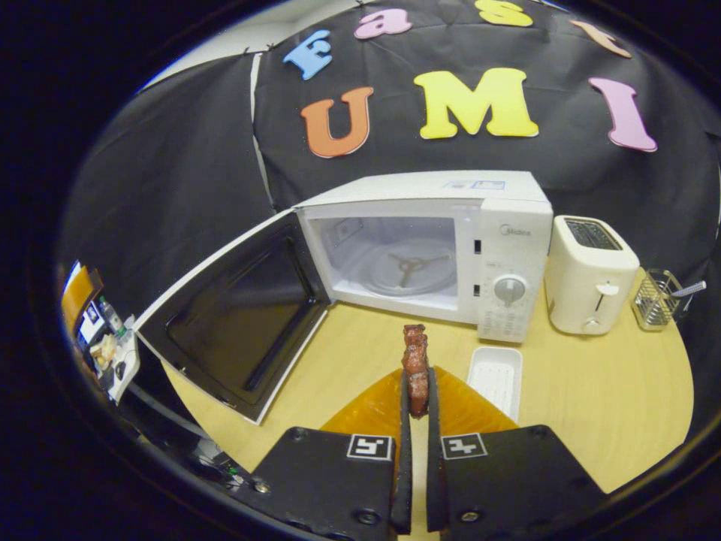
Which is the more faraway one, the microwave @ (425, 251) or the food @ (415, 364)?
microwave

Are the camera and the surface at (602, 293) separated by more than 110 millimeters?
yes

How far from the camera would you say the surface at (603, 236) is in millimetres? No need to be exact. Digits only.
265

